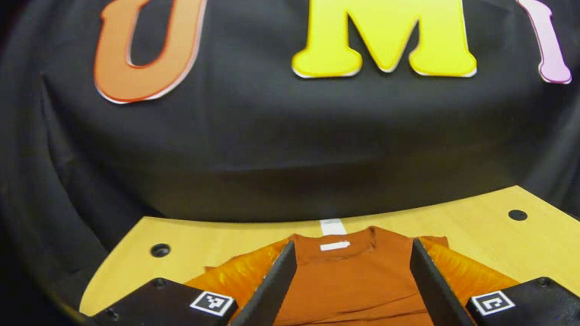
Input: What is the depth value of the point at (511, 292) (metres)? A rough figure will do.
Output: About 0.05 m.
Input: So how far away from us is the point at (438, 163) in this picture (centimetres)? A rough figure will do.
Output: About 43 cm.
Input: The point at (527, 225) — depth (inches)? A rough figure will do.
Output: About 13 in.
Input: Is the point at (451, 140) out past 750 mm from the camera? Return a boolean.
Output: False
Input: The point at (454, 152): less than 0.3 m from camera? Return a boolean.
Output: False
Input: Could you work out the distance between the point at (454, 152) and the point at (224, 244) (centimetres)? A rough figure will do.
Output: About 54 cm.
